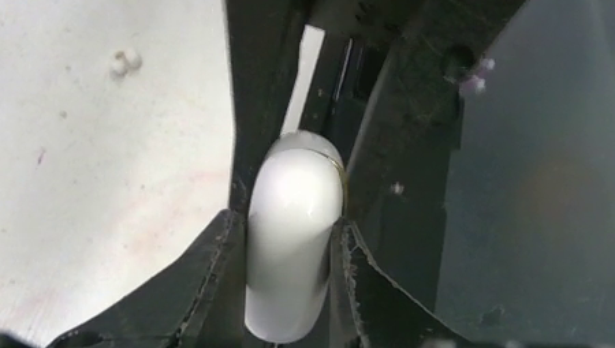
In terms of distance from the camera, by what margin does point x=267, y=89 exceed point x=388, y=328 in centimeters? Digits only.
7.5

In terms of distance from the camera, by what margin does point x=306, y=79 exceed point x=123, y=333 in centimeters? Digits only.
51.0

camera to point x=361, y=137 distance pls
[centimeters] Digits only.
15.9

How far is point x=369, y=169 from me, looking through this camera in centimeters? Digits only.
16.1

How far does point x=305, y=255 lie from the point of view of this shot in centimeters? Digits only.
14.0

